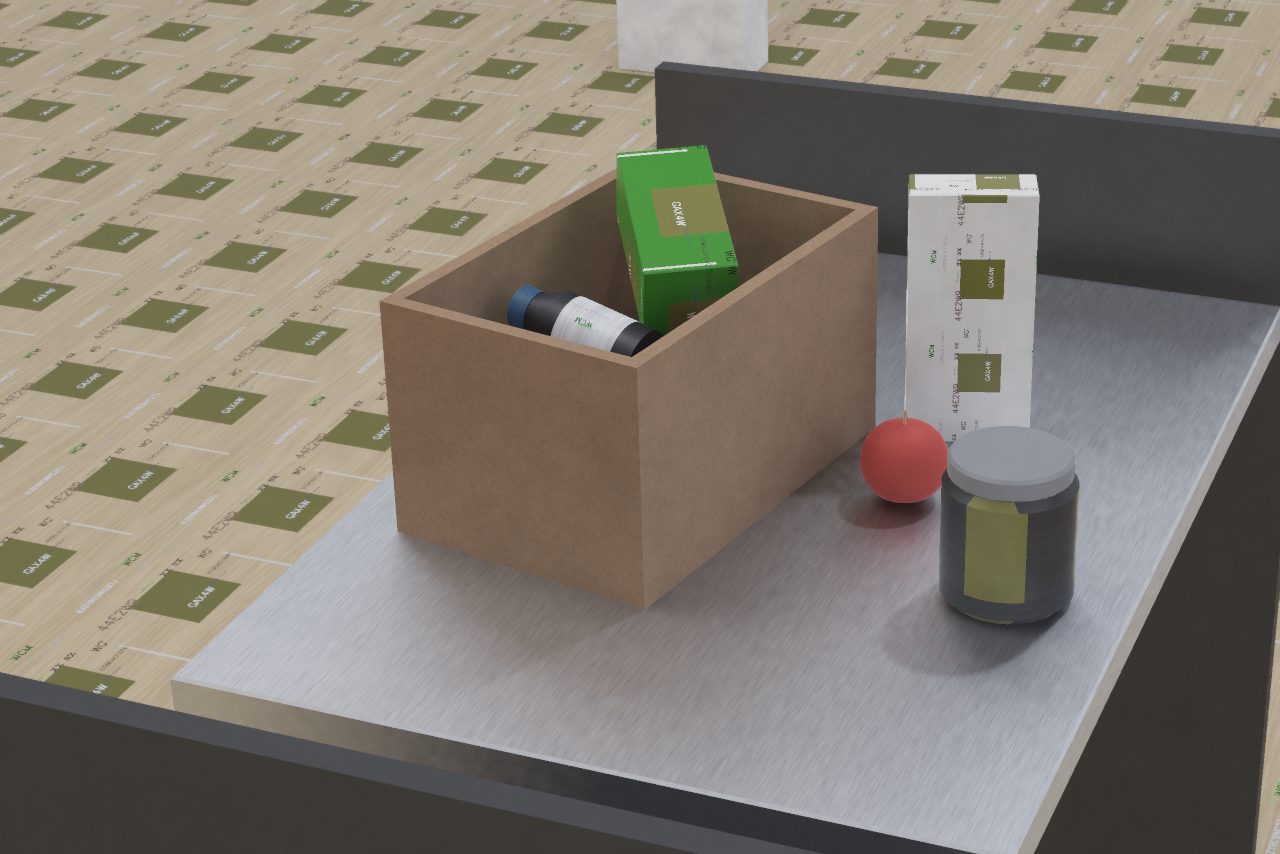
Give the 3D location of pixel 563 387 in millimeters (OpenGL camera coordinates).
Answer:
(-48, 25, -1645)

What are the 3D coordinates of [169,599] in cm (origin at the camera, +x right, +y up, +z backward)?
(-57.7, -21.2, -324.2)

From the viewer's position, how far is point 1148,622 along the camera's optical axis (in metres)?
2.276

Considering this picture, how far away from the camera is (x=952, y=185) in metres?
1.809

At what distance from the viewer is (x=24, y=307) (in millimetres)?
4052

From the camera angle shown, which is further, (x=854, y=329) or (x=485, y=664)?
(x=854, y=329)

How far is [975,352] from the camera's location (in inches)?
72.62

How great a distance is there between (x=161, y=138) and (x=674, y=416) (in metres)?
3.211

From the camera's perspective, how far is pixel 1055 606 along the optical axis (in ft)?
5.414

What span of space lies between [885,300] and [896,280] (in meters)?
0.041

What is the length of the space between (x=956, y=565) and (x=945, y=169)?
60.2cm

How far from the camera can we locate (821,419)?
182.8 centimetres

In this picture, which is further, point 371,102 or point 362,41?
point 362,41

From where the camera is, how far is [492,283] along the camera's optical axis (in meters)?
1.789

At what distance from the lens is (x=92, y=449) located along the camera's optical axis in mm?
3613

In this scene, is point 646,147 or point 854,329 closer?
point 854,329

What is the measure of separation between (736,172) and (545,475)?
0.630 meters
